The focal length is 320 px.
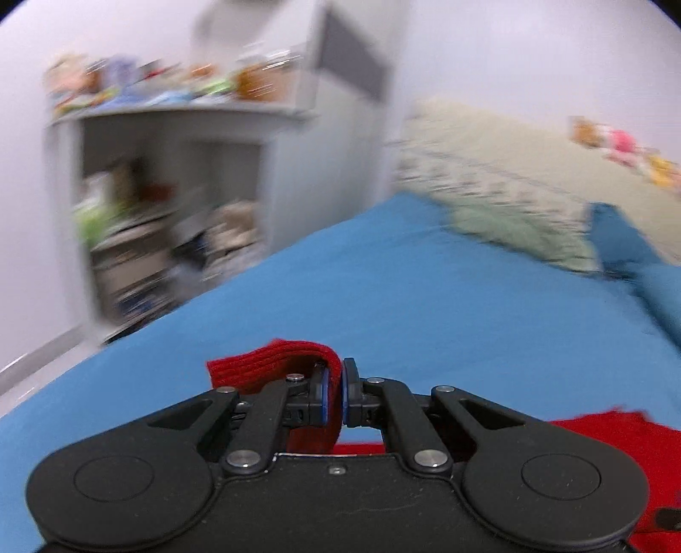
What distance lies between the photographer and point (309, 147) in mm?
894

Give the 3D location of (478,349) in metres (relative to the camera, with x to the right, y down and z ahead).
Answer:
(0.210, 0.079, 0.437)

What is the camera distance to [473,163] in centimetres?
135.2

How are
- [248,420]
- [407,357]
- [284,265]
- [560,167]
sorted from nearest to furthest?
[248,420], [407,357], [284,265], [560,167]

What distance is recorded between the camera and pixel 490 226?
1057 mm

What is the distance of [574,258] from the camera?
947 mm

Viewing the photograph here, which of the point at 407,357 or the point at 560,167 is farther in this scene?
the point at 560,167

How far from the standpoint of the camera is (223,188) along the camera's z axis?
37.66 inches

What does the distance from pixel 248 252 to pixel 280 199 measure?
176mm

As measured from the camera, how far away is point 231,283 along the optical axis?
0.456 m

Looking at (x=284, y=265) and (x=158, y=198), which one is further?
(x=158, y=198)

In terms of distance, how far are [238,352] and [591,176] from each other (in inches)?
67.42

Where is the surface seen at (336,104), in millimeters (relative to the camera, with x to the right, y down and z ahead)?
(-5, -692, 990)

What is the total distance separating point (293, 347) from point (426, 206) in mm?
1287

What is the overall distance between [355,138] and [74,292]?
48.45 inches

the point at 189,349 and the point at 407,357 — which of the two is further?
the point at 407,357

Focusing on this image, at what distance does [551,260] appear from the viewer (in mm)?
977

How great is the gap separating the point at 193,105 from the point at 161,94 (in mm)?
220

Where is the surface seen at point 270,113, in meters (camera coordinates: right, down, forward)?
(-0.163, -0.443, 0.664)

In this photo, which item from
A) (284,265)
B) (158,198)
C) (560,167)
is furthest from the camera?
(560,167)

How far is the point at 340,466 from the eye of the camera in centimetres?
6.0

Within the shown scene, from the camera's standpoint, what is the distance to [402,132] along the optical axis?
156.1 centimetres

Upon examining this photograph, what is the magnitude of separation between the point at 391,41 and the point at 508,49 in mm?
657
